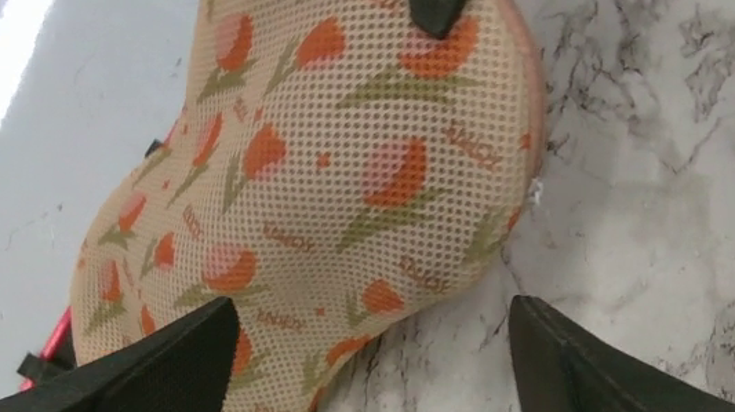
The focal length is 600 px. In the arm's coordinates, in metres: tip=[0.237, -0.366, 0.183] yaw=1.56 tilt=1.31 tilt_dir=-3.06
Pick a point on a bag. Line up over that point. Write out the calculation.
Bag: at (335, 160)
Going straight down, the gripper lands at: (489, 405)
Error right in the picture ≈ -0.029 m
Error up in the picture ≈ 0.070 m
Picture right, in the arm's axes = (cos(yaw), sin(yaw)) = (cos(1.56), sin(1.56)) = (0.011, 1.000)
Picture up, in the arm's axes = (-sin(yaw), cos(yaw)) = (-1.000, 0.011)
Move = error right * picture right + error up * picture up = -0.029 * (0.011, 1.000) + 0.070 * (-1.000, 0.011) = (-0.070, -0.028) m
New position = tip + move = (0.237, -0.366) + (-0.070, -0.028) = (0.167, -0.394) m
Distance to move = sqrt((-0.070)^2 + (-0.028)^2) = 0.075 m
Lined up before moving (within 0.02 m)? 0.075 >= 0.02, so no
